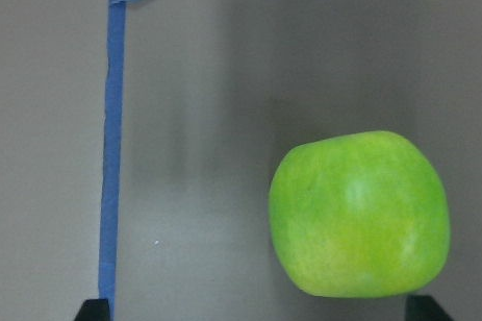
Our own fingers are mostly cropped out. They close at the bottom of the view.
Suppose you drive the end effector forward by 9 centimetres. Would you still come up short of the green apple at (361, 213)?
no

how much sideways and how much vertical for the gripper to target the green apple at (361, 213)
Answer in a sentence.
To aim the arm at the green apple at (361, 213), jog it 4.6 centimetres right and 2.1 centimetres up.

